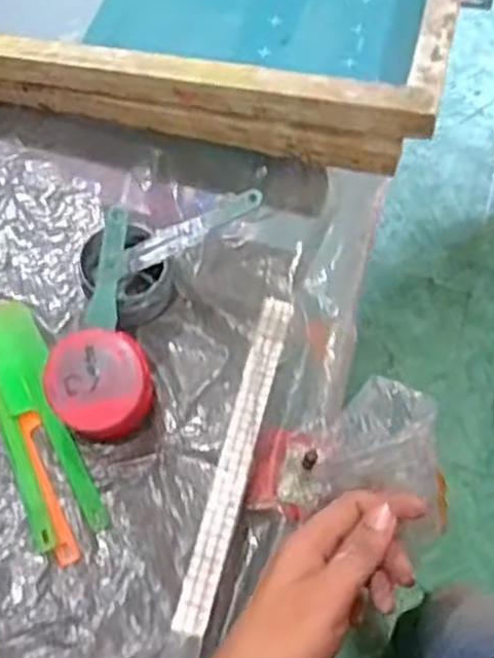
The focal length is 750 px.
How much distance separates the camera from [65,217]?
0.815m

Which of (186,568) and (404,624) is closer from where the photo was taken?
(186,568)

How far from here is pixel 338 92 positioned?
2.296ft

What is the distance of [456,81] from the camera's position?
7.064ft

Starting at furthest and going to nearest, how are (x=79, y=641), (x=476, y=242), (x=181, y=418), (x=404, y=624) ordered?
1. (x=476, y=242)
2. (x=404, y=624)
3. (x=181, y=418)
4. (x=79, y=641)

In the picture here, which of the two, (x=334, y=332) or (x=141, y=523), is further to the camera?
(x=334, y=332)

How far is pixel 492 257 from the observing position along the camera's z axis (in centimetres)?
183.9

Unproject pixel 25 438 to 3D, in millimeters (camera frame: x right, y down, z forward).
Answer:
(-209, 102, 705)

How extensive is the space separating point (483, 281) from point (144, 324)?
4.107ft

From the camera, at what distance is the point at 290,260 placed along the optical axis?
79.8 cm

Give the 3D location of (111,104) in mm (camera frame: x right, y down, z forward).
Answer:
(-149, -247, 807)

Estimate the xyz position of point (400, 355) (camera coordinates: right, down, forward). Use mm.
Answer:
(340, 57, 1685)

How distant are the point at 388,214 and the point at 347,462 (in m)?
1.240

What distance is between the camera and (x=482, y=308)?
70.36 inches

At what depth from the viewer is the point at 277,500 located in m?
0.723

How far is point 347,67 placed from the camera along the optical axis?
0.745 m

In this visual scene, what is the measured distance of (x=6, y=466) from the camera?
0.703m

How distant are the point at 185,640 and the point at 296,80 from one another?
51.6 centimetres

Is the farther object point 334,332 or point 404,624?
point 404,624

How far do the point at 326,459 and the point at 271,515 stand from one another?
7.5 centimetres

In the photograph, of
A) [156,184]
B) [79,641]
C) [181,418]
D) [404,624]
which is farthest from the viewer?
[404,624]

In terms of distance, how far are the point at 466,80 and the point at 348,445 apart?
1.716 metres

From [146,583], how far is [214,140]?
1.478 ft
